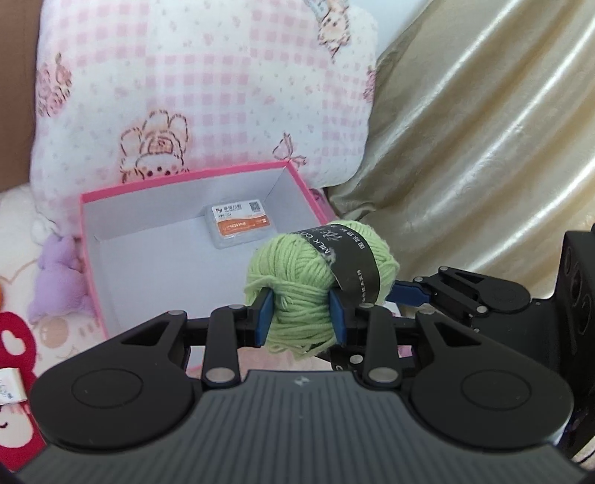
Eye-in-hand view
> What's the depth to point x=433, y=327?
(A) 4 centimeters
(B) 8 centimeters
B
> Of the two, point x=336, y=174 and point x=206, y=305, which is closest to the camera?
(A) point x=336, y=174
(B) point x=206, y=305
B
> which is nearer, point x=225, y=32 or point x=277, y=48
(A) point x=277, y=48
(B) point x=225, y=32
B
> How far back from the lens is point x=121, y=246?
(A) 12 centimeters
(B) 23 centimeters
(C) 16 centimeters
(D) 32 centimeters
D
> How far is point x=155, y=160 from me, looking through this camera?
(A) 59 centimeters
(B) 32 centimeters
B
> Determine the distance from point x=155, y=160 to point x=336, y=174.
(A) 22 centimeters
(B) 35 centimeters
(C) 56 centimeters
B
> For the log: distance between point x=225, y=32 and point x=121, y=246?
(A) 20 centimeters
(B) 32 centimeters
B
